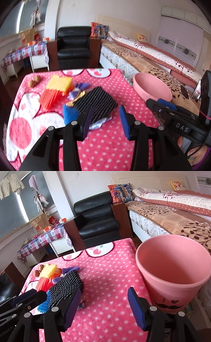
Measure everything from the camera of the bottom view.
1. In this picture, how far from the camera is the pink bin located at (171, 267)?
About 13.2 inches
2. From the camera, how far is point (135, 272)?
About 9.4 inches
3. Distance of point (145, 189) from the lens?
About 48.1 inches
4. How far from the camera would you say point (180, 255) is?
About 11.2 inches
